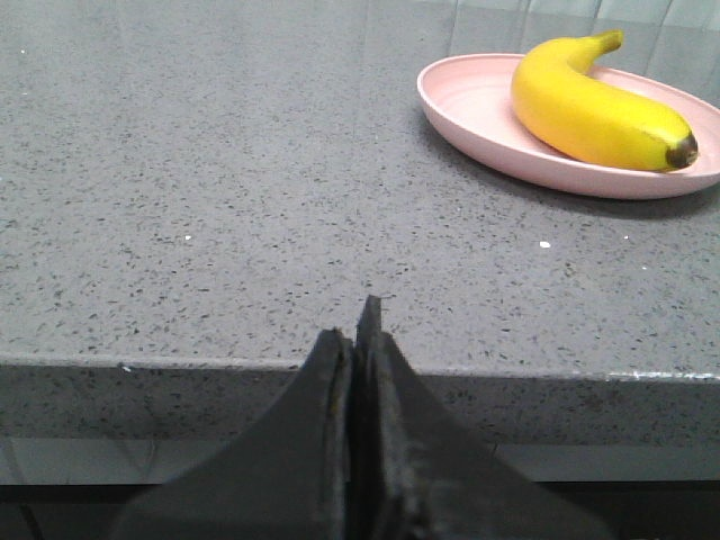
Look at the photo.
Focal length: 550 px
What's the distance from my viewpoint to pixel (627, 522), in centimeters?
19.1

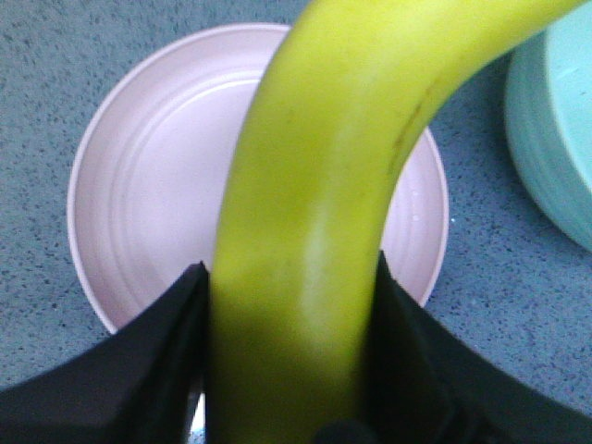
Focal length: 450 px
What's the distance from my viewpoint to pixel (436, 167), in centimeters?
25.0

